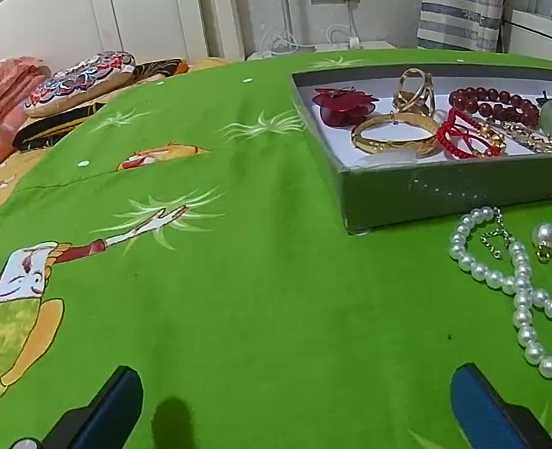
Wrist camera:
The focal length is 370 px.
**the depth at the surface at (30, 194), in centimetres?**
27.2 centimetres

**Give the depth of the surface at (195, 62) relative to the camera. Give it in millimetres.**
1237 millimetres

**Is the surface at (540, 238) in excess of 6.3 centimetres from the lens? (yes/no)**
yes

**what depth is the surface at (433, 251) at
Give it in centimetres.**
15.8 centimetres

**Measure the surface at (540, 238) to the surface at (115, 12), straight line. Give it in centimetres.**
148.6 centimetres

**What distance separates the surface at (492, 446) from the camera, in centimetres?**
7.1 centimetres

